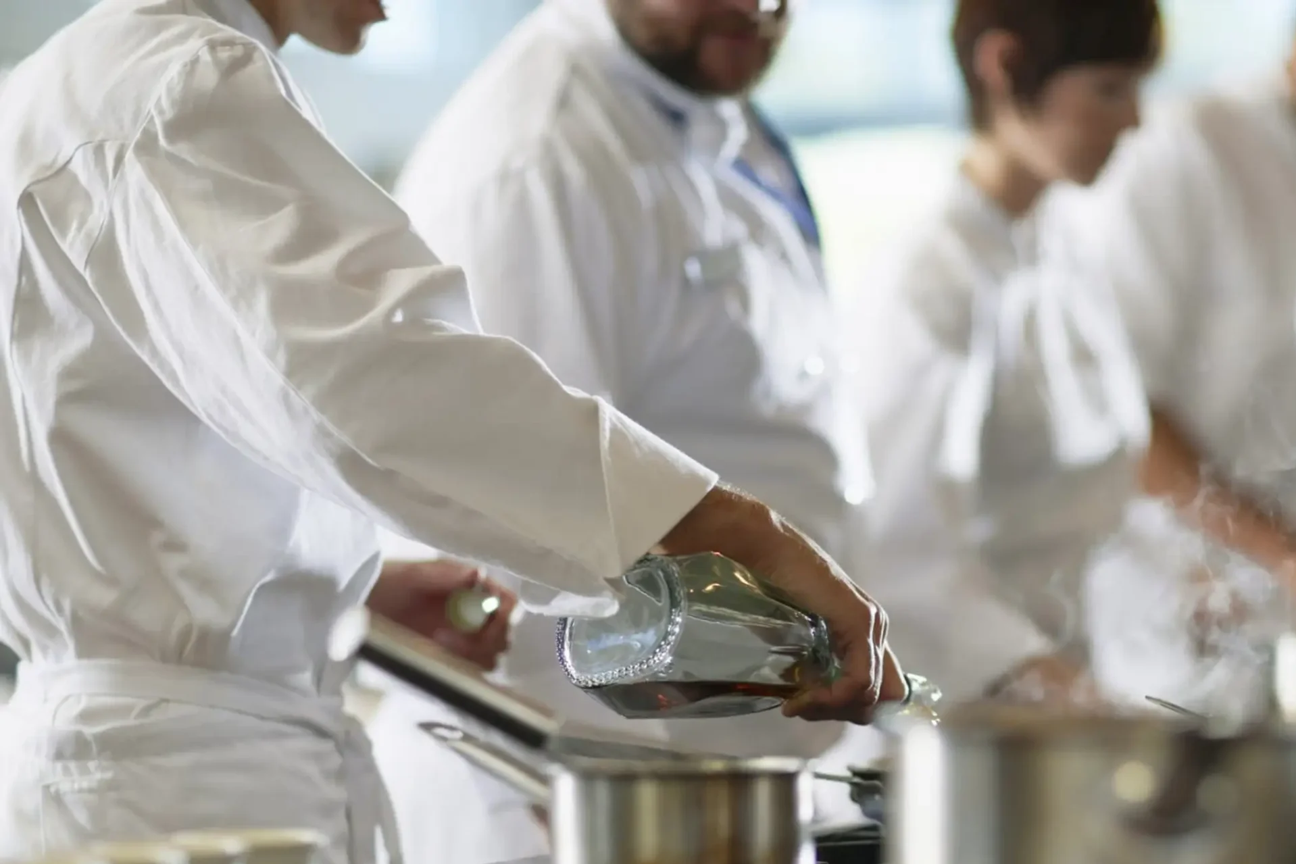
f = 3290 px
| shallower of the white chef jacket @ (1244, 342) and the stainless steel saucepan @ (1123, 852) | the stainless steel saucepan |
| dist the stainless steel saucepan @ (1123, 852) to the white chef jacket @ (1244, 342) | 108.1 inches |
